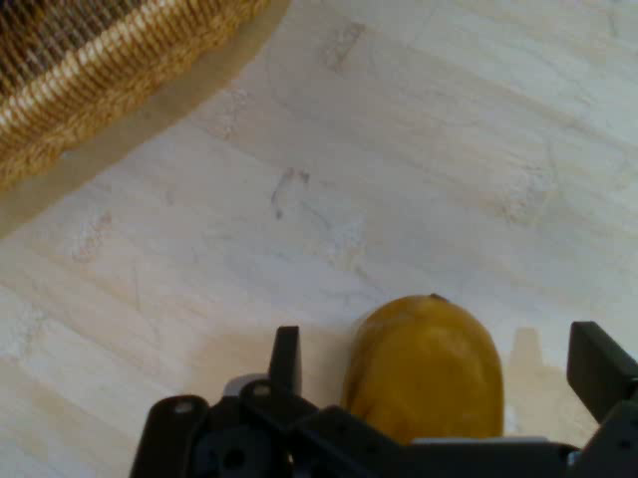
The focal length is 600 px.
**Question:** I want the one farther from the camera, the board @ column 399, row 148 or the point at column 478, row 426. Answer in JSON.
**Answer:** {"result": "board @ column 399, row 148"}

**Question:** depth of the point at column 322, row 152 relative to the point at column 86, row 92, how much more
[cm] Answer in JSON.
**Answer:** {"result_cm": 6.0}

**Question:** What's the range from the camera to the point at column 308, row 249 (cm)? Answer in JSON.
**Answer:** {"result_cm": 24.0}

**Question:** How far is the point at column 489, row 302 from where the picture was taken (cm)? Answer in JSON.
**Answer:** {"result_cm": 23.0}

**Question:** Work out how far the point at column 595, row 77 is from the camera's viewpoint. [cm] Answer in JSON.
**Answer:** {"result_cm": 24.4}

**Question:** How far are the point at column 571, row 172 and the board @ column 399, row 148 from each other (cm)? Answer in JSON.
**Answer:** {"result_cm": 6.7}

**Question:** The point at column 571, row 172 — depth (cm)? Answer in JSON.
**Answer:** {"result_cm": 23.7}

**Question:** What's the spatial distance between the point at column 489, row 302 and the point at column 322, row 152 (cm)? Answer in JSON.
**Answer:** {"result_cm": 8.9}

